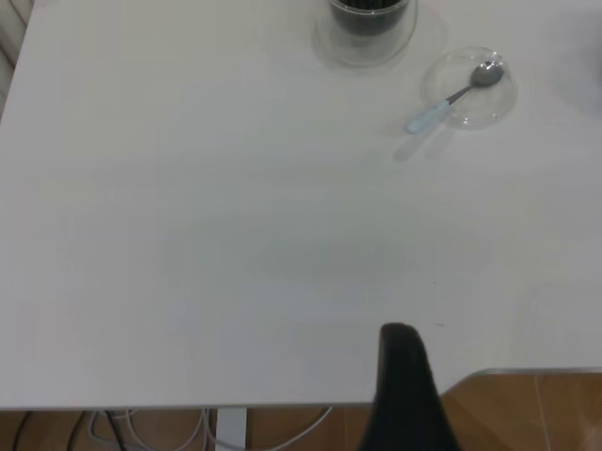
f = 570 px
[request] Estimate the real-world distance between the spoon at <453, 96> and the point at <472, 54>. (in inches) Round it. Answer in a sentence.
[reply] The segment joining the spoon at <453, 96> and the point at <472, 54> has a length of 2 inches.
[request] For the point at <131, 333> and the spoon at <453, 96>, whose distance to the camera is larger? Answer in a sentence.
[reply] Comparing the spoon at <453, 96> and the point at <131, 333>, the more distant object is the spoon at <453, 96>.
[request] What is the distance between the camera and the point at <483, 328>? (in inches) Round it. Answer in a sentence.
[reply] The camera depth at the point at <483, 328> is 19 inches.
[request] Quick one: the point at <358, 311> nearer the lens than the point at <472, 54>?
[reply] Yes.
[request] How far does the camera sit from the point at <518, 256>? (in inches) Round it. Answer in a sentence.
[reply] The distance from the camera to the point at <518, 256> is 20 inches.
